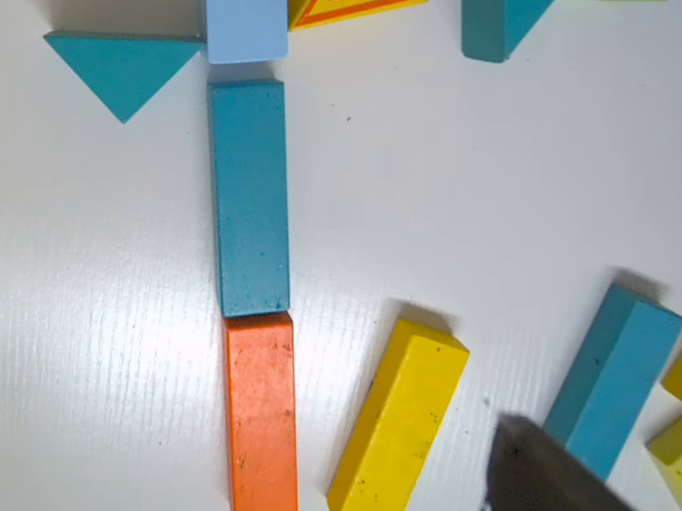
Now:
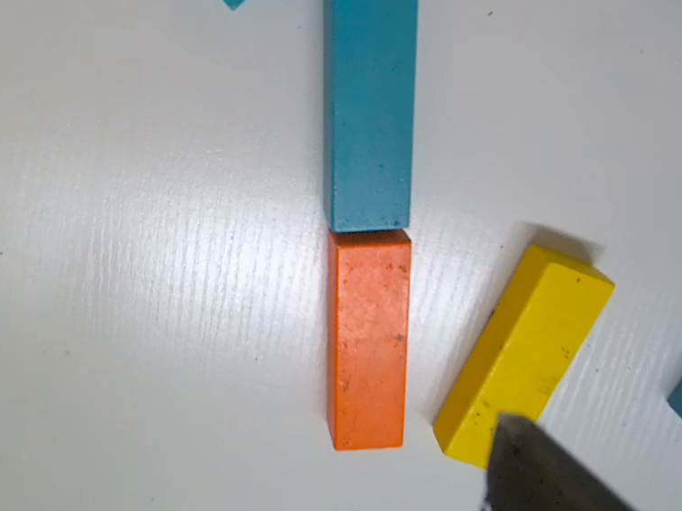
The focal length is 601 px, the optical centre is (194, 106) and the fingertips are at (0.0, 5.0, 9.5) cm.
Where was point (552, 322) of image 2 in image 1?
[420, 389]
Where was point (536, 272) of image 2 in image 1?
[403, 344]
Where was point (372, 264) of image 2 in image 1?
[259, 344]
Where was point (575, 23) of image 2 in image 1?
[416, 128]
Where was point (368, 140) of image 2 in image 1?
[249, 231]
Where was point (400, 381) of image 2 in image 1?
[291, 455]
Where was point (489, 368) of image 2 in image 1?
[370, 436]
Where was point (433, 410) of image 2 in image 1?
[325, 481]
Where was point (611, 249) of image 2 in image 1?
[465, 320]
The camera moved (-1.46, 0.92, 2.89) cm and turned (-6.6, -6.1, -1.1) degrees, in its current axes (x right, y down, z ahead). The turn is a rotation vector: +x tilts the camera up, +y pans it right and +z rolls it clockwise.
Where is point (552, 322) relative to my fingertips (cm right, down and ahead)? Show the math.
Same point in image 1: (420, 389)
Lens distortion: small
With the camera's turn undone = (420, 389) rotated by (6.6, 6.1, 1.1) degrees = (479, 324)
Disparity in x = 479 - 552 = -73 px
Pixels from centre = 479 - 194 = 285 px
Depth = (focal length * move right - pixels from centre * move ahead) / disparity = (601 * (-1.46) - 285 * 2.89) / (-73) = (-877.46 - 823.65) / (-73) = -1701.11 / (-73) = 23.3 cm
Right of the camera ≈ 13.9 cm
Down from the camera ≈ 7.8 cm
Offset = (right, down, depth) - fingertips = (13.9, 7.8, 23.3) - (0.0, 5.0, 9.5) = (13.9, 2.8, 13.8) cm
Is that point where the fingertips would close? no
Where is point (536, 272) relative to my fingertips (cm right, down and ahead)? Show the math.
Same point in image 1: (403, 344)
Lens distortion: small
With the camera's turn undone = (403, 344) rotated by (6.6, 6.1, 1.1) degrees = (464, 280)
Disparity in x = 464 - 536 = -72 px
Pixels from centre = 464 - 194 = 270 px
Depth = (focal length * move right - pixels from centre * move ahead) / disparity = (601 * (-1.46) - 270 * 2.89) / (-72) = (-877.46 - 780.3) / (-72) = -1657.76 / (-72) = 23.0 cm
Right of the camera ≈ 13.0 cm
Down from the camera ≈ 6.0 cm
Offset = (right, down, depth) - fingertips = (13.0, 6.0, 23.0) - (0.0, 5.0, 9.5) = (13.0, 1.0, 13.5) cm
Is that point where the fingertips would close? no
